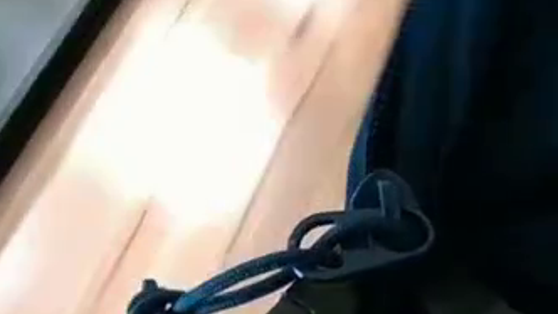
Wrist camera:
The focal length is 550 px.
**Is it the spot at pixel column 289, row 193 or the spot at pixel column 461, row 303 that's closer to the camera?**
The spot at pixel column 461, row 303

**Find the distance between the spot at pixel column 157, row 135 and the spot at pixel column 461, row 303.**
~25.5 cm

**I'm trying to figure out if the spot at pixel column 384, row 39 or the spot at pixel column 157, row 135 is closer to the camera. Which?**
The spot at pixel column 384, row 39

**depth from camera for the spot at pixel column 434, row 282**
~7.8 cm

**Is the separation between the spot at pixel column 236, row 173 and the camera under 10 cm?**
No

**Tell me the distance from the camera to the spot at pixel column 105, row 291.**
~26.7 cm

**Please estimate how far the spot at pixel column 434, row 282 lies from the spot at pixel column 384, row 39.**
~18.1 cm

